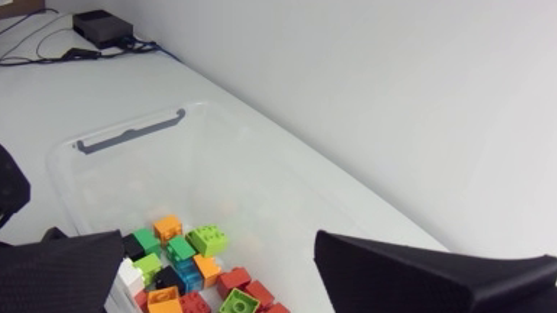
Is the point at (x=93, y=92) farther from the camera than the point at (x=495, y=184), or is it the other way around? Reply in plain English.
That would be the point at (x=93, y=92).
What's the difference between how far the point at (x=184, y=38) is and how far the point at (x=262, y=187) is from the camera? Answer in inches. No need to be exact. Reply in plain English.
18 inches farther.
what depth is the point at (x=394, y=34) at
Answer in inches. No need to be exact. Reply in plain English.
About 18 inches.
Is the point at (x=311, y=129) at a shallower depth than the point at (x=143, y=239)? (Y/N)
N
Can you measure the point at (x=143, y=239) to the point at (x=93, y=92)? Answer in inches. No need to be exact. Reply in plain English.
I get 17 inches.
